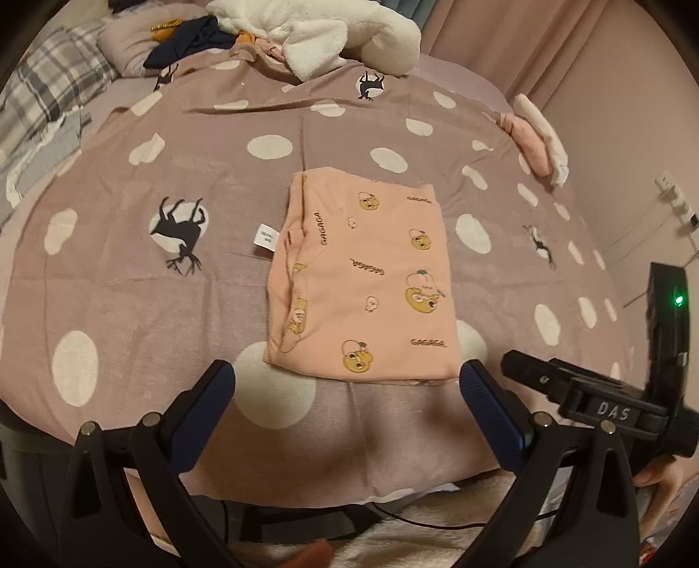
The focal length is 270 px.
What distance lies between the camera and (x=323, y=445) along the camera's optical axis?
0.180 m

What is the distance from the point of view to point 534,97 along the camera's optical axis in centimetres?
101.5

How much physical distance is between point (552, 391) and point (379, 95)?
0.645 metres

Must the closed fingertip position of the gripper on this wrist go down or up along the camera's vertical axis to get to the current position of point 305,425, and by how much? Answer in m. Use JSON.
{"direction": "down", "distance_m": 0.072}

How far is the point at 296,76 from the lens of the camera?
0.456 m

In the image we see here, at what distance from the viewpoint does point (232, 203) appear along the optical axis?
26.3 centimetres

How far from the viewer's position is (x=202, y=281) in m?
0.212

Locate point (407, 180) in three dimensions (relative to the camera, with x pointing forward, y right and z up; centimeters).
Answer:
(37.9, 8.6, 15.9)

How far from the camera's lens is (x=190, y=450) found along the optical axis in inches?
2.51

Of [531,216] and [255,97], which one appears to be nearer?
[255,97]

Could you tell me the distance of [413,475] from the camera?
0.189 metres

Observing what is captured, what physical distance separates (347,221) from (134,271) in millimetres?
217

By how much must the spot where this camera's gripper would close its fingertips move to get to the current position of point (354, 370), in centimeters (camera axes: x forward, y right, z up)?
(5.9, 0.3, -2.7)

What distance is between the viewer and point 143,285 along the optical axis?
193 mm

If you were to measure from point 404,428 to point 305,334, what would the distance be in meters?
0.120

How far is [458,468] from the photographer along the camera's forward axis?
7.98 inches

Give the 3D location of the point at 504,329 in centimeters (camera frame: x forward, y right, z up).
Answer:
(29.0, 19.1, -5.4)

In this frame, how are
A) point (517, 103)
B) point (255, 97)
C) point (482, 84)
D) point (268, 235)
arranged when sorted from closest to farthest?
1. point (268, 235)
2. point (255, 97)
3. point (517, 103)
4. point (482, 84)

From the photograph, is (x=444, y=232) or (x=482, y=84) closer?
(x=444, y=232)

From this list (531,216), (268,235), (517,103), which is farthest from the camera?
(517,103)

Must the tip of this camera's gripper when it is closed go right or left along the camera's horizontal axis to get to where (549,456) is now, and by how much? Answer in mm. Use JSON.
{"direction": "right", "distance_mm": 55}

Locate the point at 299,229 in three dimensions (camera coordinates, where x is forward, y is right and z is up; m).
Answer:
(0.238, -0.046, 0.052)

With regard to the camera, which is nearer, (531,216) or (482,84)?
(531,216)

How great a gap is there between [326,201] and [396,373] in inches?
6.62

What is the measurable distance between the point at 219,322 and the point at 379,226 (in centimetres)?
18.0

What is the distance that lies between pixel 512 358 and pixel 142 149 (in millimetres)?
497

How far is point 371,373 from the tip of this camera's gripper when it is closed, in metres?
0.071
